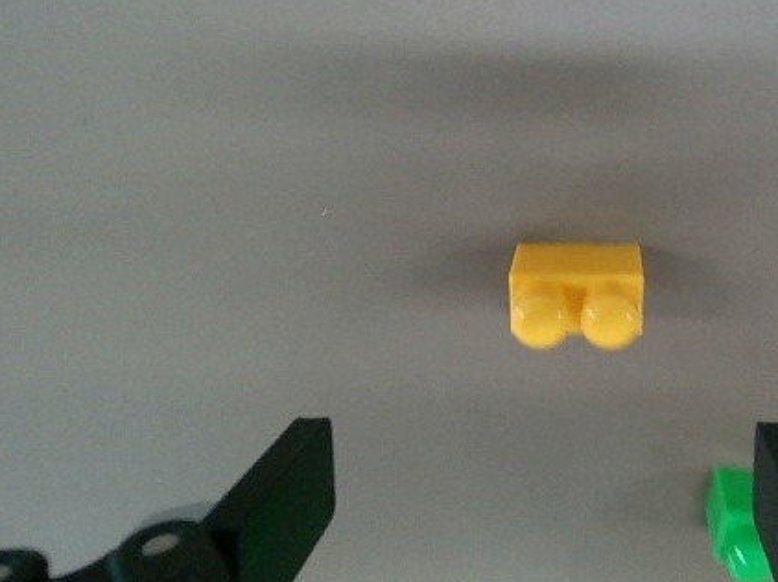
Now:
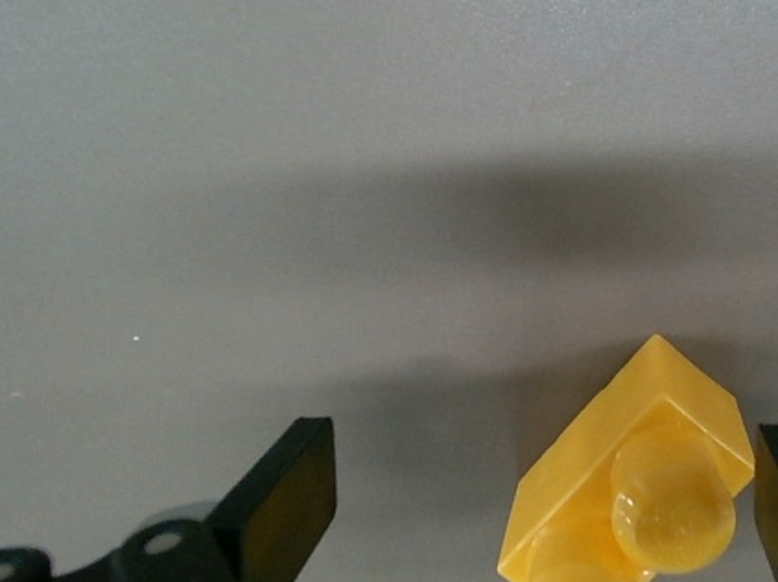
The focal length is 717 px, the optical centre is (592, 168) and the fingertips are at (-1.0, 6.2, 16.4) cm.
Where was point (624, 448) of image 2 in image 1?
[601, 292]
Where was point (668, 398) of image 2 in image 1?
[634, 279]
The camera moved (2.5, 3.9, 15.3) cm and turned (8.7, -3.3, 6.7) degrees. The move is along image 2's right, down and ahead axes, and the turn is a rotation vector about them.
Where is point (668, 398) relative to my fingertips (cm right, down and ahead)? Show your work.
In image 1: (634, 279)
Lens distortion: small, but the parallax is too slight for a reliable depth
Estimated depth ≈ 16.0 cm
Right of the camera = (x - centre x) × depth / focal length = (668 - 592) × 16.0 / 717 = 1.7 cm
Down from the camera = (y - centre y) × depth / focal length = (398 - 168) × 16.0 / 717 = 5.1 cm
Offset = (right, down, depth) - fingertips = (1.7, 5.1, 16.0) - (-1.0, 6.2, 16.4) = (2.7, -1.1, -0.4) cm
Between the fingers? maybe
